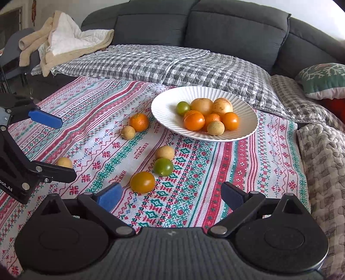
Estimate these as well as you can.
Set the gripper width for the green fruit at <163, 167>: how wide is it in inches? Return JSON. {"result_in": 1.1}
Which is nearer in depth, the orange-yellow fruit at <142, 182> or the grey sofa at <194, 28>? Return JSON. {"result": "orange-yellow fruit"}
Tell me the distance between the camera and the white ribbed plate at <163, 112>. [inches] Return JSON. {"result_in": 12.0}
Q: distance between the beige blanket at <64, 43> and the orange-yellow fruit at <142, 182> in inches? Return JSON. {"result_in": 50.3}
